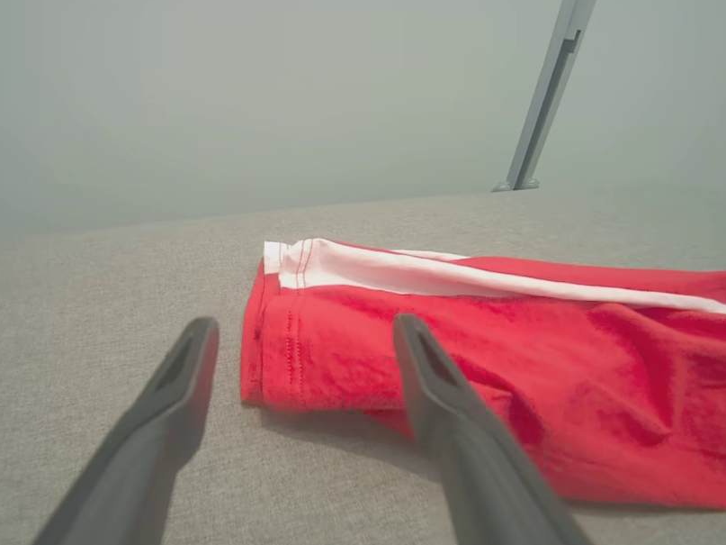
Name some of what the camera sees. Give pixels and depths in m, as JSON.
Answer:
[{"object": "shorts", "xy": [547, 386], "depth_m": 0.201}]

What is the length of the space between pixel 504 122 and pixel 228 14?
49.4 centimetres

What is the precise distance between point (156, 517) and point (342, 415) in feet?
0.502

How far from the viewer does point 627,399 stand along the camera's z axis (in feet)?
0.683

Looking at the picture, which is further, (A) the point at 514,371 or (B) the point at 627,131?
(B) the point at 627,131

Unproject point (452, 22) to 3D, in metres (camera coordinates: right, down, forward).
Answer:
(0.129, -0.362, 0.673)

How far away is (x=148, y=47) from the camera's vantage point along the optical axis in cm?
52.8

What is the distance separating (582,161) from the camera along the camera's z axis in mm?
947

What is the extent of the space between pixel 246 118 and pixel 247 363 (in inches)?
19.63

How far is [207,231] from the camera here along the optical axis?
1.175ft

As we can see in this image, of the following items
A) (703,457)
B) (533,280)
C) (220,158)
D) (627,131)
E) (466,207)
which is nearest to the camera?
(703,457)

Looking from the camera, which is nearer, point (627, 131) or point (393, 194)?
point (393, 194)

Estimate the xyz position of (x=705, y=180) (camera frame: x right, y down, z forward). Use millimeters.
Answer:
(792, -212, 1103)

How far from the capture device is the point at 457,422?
0.249 ft

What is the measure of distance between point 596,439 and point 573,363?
0.039m

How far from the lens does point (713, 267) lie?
1.265 ft

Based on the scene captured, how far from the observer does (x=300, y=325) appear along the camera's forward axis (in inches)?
8.35

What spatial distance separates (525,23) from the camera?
2.374ft
